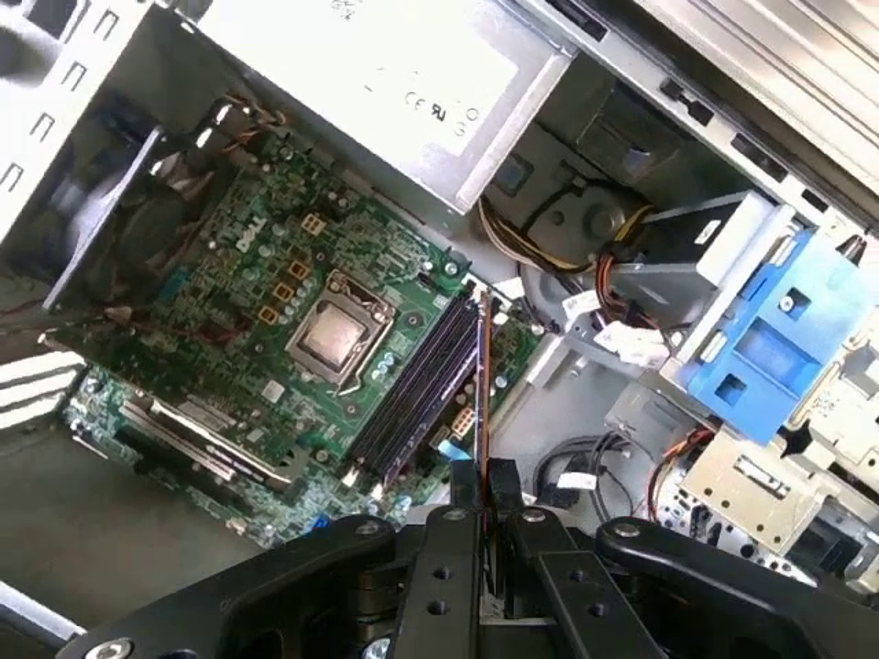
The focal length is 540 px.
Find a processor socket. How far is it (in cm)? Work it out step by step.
Position in the image: (349, 319)
Edge pixels: (317, 373), (369, 291)
Apparent span = √((369 − 317)² + (373 − 291)²) = 97 px
True span ≈ 6.6 cm
Depth = focal length × true span ÷ apparent span = 540 × 6.6 ÷ 97 = 36.7 cm
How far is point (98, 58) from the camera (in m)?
0.196
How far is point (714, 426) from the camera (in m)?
0.257
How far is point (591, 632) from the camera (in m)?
0.073
